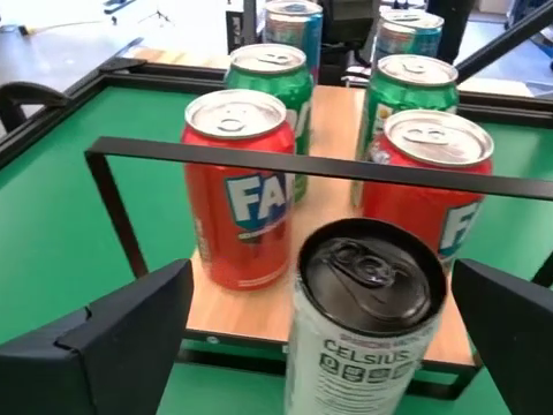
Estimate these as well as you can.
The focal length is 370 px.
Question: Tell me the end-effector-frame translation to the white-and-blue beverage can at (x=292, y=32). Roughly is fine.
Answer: 1 centimeter to the left, then 9 centimeters up, then 25 centimeters forward

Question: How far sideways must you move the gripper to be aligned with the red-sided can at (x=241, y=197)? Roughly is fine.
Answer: 4 centimeters to the left

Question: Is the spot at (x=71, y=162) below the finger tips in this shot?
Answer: No

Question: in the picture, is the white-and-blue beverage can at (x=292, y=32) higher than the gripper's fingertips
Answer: Yes

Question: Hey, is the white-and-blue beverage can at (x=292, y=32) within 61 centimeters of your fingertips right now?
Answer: Yes

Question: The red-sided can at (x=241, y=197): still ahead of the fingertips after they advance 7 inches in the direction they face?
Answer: No

